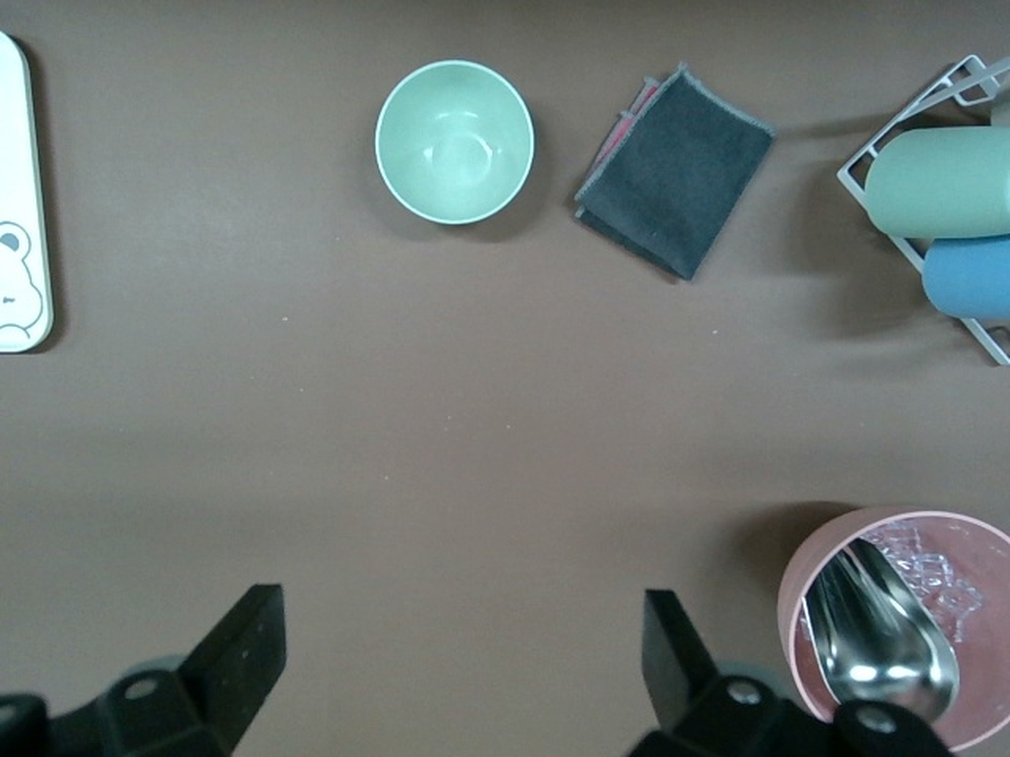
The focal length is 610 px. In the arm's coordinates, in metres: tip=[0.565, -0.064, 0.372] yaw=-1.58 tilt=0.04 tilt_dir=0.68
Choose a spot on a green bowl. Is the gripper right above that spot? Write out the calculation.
Green bowl: pixel (453, 133)
Going straight down, the gripper lands at: (502, 410)
Offset right in the picture ≈ -0.037 m
Offset up in the picture ≈ 0.233 m
Picture right, in the arm's axes = (cos(yaw), sin(yaw)) = (cos(-1.58), sin(-1.58)) = (-0.009, -1.000)
Picture up, in the arm's axes = (-sin(yaw), cos(yaw)) = (1.000, -0.009)
Move = offset right × picture right + offset up × picture up = -0.037 × (-0.009, -1.000) + 0.233 × (1.000, -0.009) = (0.233, 0.035) m
New position = tip + move = (0.565, -0.064) + (0.233, 0.035) = (0.798, -0.029) m
Distance to move = √(0.233² + 0.035²) = 0.236 m
Lined up (within 0.02 m)? 0.236 ≥ 0.02, so no
